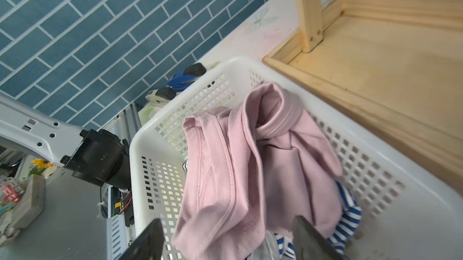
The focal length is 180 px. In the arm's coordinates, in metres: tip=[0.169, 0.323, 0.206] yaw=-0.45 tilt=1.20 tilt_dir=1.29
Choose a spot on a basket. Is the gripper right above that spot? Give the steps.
Basket: at (418, 235)
Where the gripper would land: (284, 259)
Gap right in the picture: about 0.118 m
Gap up in the picture: about 0.008 m
Picture right, in the arm's axes = (cos(yaw), sin(yaw)) = (cos(-0.45), sin(-0.45)) = (0.900, -0.435)
Picture up, in the arm's axes = (-sin(yaw), cos(yaw)) = (0.435, 0.900)
Move = gap right * picture right + gap up * picture up = 0.118 * (0.900, -0.435) + 0.008 * (0.435, 0.900) = (0.110, -0.044) m
New position = tip + move = (0.169, 0.323) + (0.110, -0.044) = (0.279, 0.279) m
Distance to move = sqrt(0.110^2 + (-0.044)^2) = 0.118 m
Lined up (within 0.02 m)? 0.118 >= 0.02, so no
